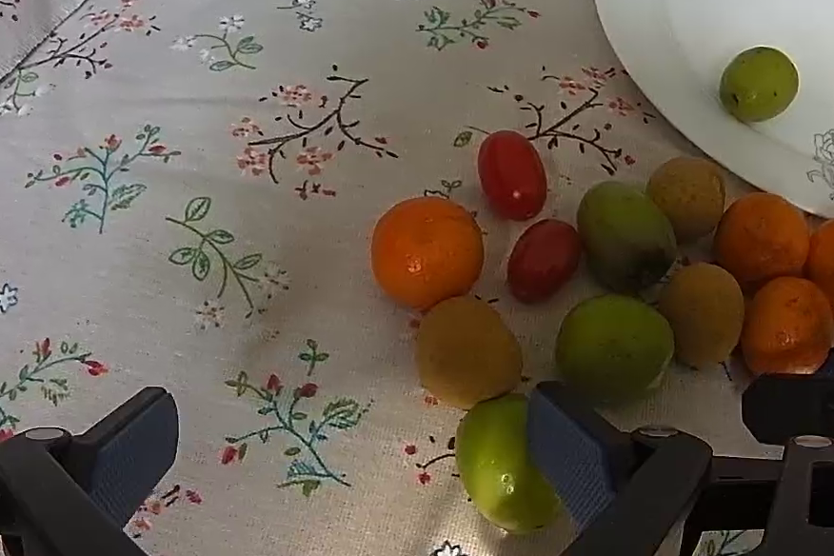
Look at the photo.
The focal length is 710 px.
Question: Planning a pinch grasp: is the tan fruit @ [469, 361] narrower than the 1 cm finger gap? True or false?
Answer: False.

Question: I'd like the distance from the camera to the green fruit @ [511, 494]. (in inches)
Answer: In camera coordinates, the green fruit @ [511, 494] has a depth of 6.2 in.

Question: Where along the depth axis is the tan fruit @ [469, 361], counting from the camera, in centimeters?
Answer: Relative to the camera, the tan fruit @ [469, 361] sits at a depth of 17.6 cm.

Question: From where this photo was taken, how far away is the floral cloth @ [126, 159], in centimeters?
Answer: The floral cloth @ [126, 159] lies at roughly 24.1 cm from the camera.

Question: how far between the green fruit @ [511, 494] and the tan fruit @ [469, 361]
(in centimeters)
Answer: Measured in 3D, the distance from the green fruit @ [511, 494] to the tan fruit @ [469, 361] is 3.6 cm.

